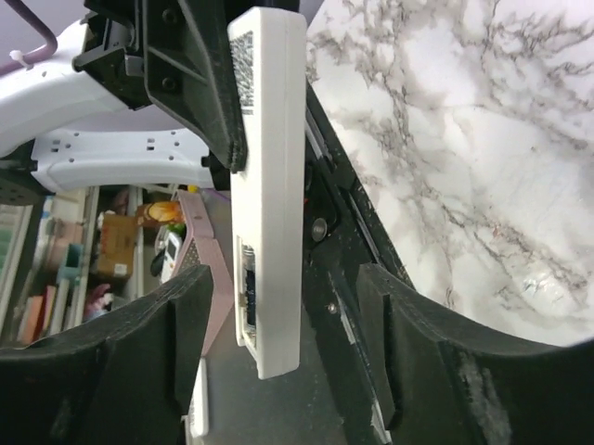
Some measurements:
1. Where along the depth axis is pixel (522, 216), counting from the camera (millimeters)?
Maybe 273mm.
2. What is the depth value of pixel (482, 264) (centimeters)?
Looks like 29.3cm.
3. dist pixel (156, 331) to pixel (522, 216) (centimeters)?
It's about 27.7cm.
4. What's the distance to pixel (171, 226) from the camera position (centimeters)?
79.6cm from the camera.
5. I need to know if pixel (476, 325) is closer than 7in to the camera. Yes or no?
yes
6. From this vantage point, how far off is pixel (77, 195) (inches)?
90.5in from the camera.
